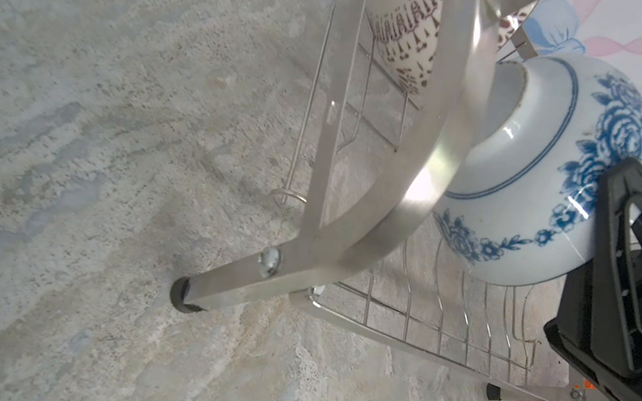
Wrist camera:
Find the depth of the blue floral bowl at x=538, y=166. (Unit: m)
Looks like 0.161 m.
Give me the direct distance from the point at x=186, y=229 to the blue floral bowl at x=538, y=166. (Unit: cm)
About 15.9 cm.
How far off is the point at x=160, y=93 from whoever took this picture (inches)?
8.3 in or so.
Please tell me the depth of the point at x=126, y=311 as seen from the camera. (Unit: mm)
Approximately 180 mm.
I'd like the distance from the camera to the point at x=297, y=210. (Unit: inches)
Its depth is about 9.9 in.
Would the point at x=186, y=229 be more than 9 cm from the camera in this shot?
yes
